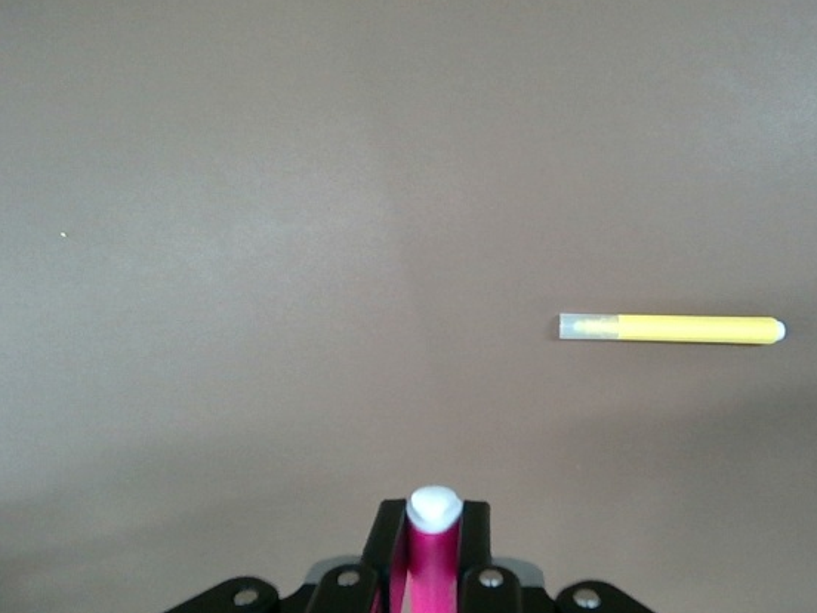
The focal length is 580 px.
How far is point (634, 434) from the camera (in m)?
0.359
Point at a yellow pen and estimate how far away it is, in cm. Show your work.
Location: (638, 327)
Edges: (559, 325), (784, 331)
Span in the image = sqrt((784 - 559)^2 + (331 - 325)^2) = 225 px
Physical span ≈ 13.1 cm
Distance from the camera = focal length * physical span / span in the image = 580 * 13.1 / 225 = 33.8 cm
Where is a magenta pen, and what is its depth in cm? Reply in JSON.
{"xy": [434, 508], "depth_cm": 14.7}
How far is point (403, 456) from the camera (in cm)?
37.3
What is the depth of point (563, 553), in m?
0.371
